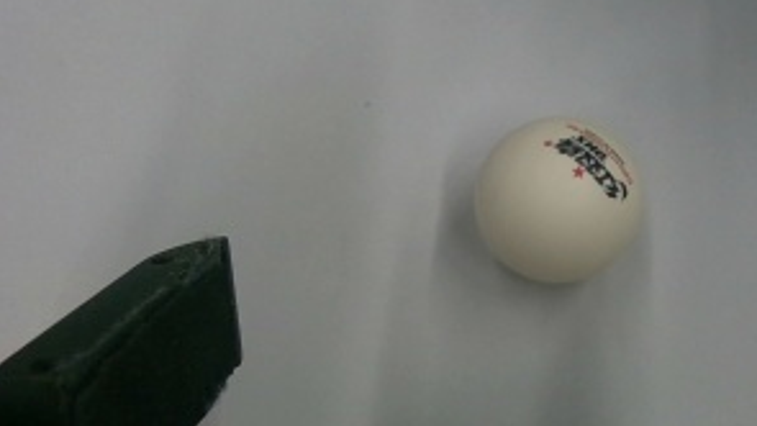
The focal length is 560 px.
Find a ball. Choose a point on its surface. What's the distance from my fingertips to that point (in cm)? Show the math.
Where the fingertips would meet: pixel (506, 257), depth: about 11.4 cm
Ball: pixel (558, 201), depth: about 12.0 cm
Ahead = object depth - fingertip depth = 12.0 - 11.4 = 0.6 cm
Right of the fingertips: about 1.2 cm
Down from the fingertips: about -1.2 cm
Total distance = sqrt(ahead^2 + right^2 + down^2) = sqrt(0.6^2 + 1.2^2 + (-1.2)^2) = 1.8 cm
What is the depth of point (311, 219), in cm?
16.3
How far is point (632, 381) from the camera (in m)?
0.145
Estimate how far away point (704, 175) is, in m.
0.164
